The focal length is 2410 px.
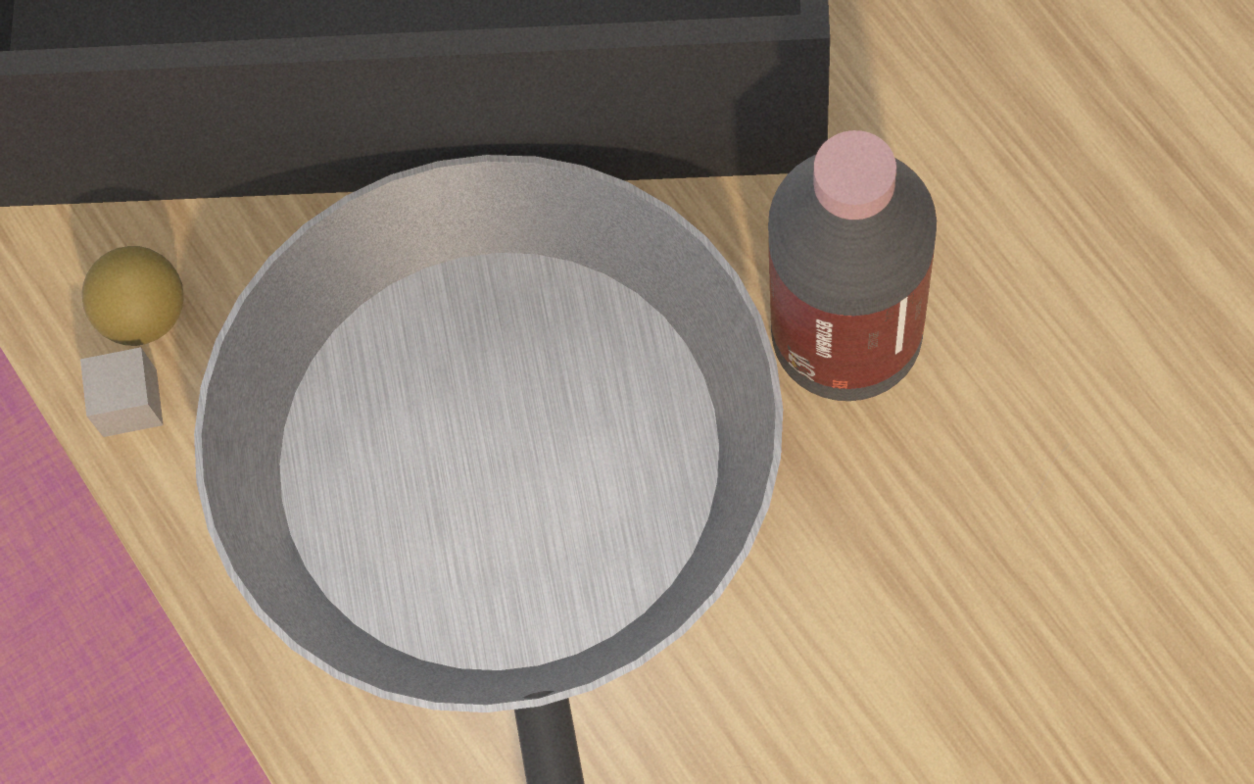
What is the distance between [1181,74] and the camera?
3.477 feet

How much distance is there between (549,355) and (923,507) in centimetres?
17.1

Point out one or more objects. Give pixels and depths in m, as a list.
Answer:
- cube (121, 392): 1.012 m
- pan (489, 439): 1.017 m

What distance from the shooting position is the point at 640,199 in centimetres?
100.8

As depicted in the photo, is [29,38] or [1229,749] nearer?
[1229,749]

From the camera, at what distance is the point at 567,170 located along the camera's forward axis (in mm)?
1014

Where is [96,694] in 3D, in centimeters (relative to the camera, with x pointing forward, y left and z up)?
(181.9, 40.1, -22.8)

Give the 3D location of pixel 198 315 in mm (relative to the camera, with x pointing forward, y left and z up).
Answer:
(1051, 187, 34)

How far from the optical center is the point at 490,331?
3.394 ft

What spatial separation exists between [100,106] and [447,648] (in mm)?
264

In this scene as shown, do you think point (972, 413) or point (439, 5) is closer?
point (972, 413)

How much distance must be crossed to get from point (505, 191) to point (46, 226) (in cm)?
21.1

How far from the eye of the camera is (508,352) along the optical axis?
1.030 m

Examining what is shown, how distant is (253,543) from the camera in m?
0.983

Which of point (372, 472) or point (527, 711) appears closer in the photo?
point (527, 711)

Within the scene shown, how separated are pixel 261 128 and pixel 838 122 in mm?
252

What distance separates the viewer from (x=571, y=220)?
40.54 inches

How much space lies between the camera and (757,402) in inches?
38.70
